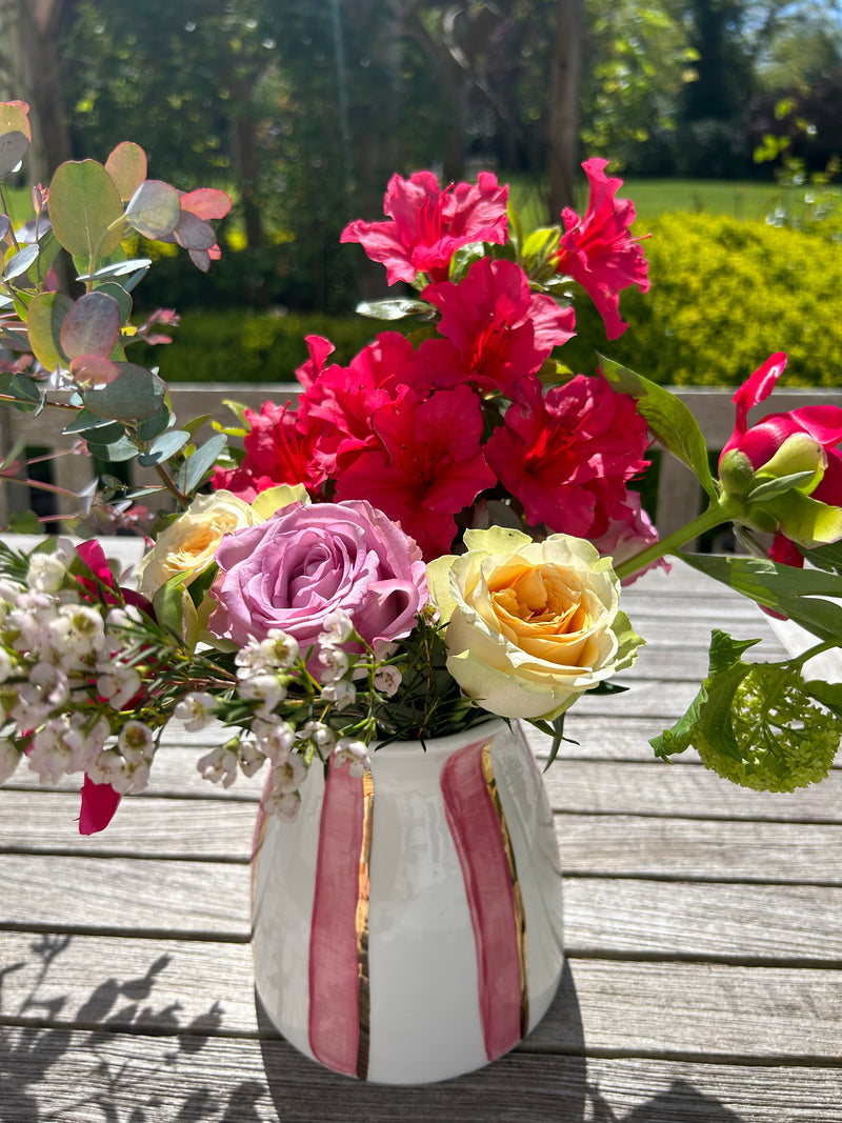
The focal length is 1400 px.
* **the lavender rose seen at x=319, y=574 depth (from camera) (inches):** 19.3
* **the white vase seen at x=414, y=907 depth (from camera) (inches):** 22.8
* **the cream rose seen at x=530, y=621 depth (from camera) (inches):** 19.7
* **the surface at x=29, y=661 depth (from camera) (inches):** 17.6
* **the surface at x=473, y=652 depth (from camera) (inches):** 19.2
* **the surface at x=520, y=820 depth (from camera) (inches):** 23.9
